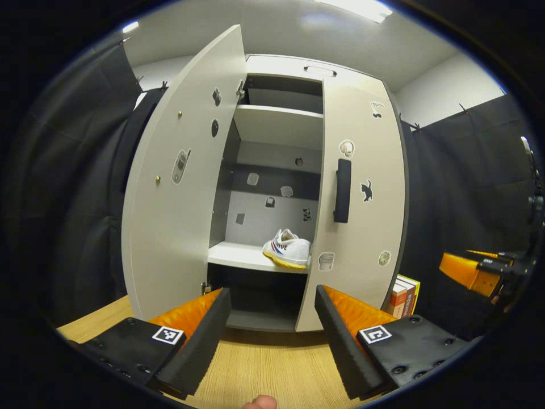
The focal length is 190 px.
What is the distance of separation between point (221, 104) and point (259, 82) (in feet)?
1.025

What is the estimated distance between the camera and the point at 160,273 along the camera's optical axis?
0.184 metres

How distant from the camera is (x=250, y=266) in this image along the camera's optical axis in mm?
390

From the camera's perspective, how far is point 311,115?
1.522ft

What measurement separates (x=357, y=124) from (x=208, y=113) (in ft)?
1.125

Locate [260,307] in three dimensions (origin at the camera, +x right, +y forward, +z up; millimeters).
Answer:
(-37, 466, -350)

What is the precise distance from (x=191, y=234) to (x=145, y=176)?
0.540 feet

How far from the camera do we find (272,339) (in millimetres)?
414

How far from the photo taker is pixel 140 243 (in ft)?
0.476

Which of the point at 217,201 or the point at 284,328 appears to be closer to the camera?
the point at 284,328

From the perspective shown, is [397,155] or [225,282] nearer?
[397,155]

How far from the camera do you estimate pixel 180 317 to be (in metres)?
0.084

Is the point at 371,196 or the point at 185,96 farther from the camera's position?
the point at 371,196

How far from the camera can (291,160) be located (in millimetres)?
685

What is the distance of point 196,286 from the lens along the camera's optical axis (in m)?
0.313

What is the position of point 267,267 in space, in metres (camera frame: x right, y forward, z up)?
(-0.012, 0.391, -0.162)

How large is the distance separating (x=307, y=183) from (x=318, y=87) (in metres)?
0.417
